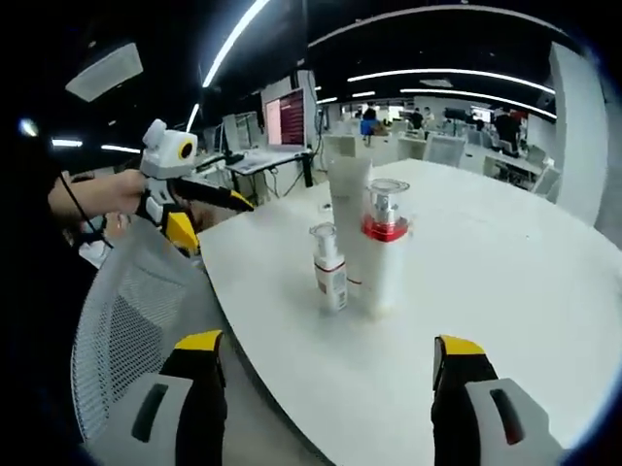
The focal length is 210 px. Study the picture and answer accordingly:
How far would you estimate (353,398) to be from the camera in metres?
0.163

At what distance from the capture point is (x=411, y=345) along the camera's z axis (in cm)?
20.6

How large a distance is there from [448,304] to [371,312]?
0.116 m

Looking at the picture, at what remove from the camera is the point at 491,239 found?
0.354 meters

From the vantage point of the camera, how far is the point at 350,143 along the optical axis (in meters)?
3.219

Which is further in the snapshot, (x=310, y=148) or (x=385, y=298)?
(x=310, y=148)

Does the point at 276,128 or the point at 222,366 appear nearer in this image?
the point at 222,366

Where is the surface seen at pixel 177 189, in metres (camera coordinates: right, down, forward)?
(-0.219, -0.077, 0.240)

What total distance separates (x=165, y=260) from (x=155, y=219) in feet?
0.444

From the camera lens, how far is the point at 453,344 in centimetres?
7.9

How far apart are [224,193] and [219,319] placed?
0.201 m

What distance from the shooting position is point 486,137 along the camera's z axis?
9.086 feet

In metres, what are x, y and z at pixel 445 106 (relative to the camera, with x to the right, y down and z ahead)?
(3.156, -3.538, 3.773)

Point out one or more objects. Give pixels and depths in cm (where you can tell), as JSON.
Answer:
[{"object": "grey mesh chair", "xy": [135, 320]}, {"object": "small bottle", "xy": [329, 272], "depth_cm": 21.8}, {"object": "tube", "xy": [348, 209], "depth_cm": 21.9}, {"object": "red-band bottle", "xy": [384, 252]}]

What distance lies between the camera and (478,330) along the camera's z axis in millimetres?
195

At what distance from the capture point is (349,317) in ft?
0.838

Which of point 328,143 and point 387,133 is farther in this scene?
point 328,143

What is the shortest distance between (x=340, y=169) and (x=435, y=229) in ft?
1.033
